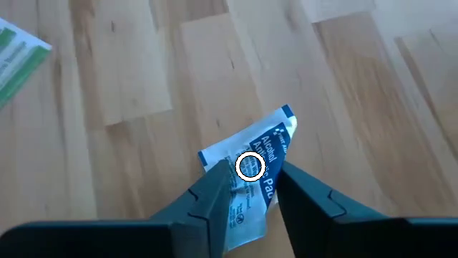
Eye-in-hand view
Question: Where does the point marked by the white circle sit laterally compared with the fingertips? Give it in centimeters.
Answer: Left 0.4 cm

